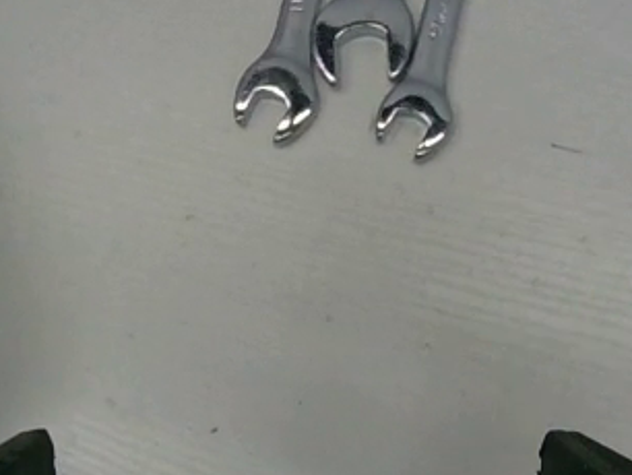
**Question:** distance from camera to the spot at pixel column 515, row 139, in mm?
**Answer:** It's roughly 268 mm from the lens.

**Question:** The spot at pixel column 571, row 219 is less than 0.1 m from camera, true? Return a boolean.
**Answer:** False

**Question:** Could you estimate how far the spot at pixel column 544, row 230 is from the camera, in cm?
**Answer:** It's 26.1 cm away.

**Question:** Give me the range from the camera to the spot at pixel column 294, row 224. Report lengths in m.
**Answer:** 0.280 m or so.

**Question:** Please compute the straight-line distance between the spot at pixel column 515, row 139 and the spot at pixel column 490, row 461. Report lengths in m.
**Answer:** Estimated: 0.104 m.

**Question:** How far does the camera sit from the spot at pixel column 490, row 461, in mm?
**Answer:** Maybe 252 mm.

